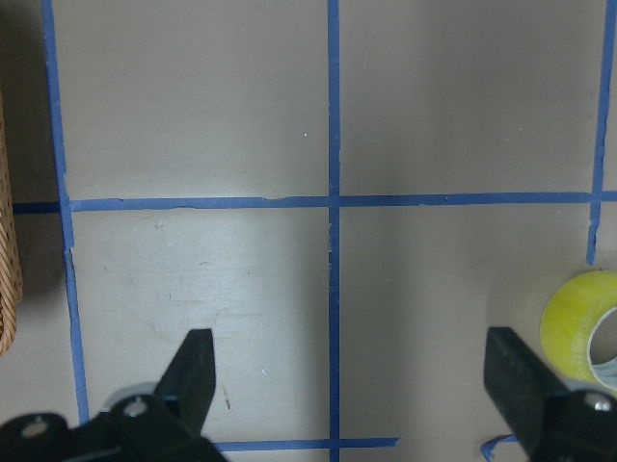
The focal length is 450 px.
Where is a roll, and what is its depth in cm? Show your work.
Location: (583, 328)
Edges: (578, 274), (578, 379)
Size in pixels = 379 − 274 = 105 px
True size ≈ 9.4 cm
Distance from the camera = focal length × true size / size in pixels = 450 × 9.4 / 105 = 40.3 cm
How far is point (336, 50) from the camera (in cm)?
38.4
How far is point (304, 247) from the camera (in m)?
0.410
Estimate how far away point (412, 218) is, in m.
0.408
